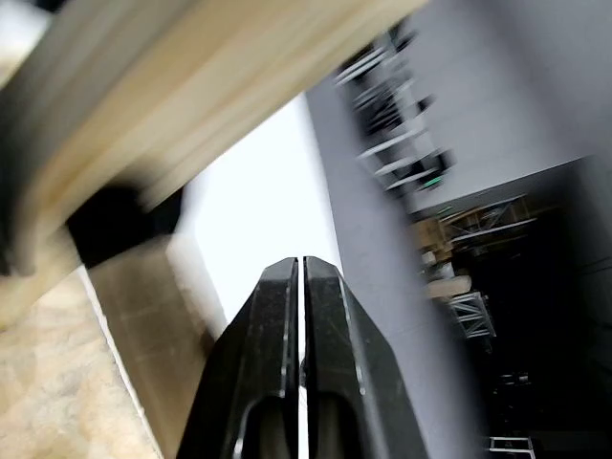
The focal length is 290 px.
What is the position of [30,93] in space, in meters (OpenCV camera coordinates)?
(-0.067, -0.038, 0.070)

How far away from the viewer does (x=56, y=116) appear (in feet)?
0.219

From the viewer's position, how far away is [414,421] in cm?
5.3

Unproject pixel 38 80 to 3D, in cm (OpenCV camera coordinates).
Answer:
(-6.4, -4.0, 6.8)

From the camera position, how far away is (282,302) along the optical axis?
0.067m

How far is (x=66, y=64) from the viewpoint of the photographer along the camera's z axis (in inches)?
2.52

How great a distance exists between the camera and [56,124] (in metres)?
0.067

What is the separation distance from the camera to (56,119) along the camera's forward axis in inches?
2.63

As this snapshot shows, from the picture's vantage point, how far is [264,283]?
7.3cm

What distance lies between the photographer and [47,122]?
68mm

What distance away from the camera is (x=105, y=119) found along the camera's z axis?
64mm

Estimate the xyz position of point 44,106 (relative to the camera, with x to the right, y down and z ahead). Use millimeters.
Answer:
(-62, -33, 68)
